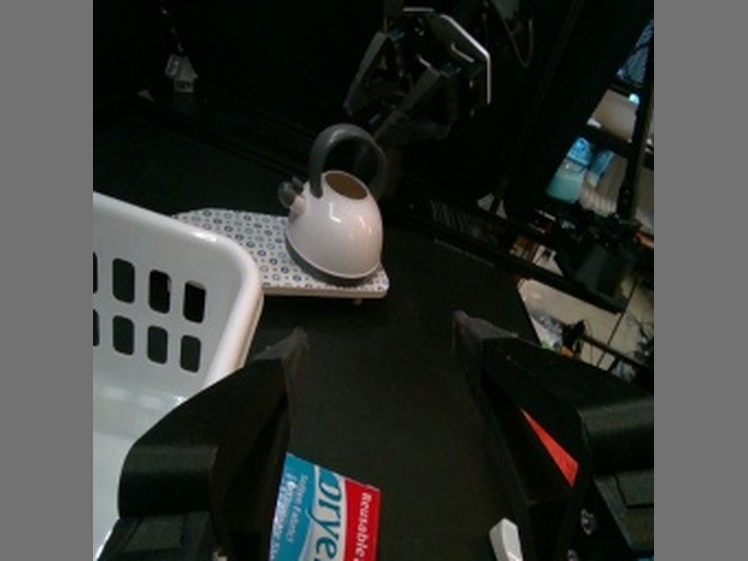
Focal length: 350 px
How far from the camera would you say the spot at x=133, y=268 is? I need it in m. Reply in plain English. The camera sees the spot at x=133, y=268 at a depth of 0.240 m.
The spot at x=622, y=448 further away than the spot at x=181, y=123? No
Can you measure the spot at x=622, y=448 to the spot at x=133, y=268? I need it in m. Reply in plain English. The spot at x=622, y=448 and the spot at x=133, y=268 sit about 0.281 m from each other.
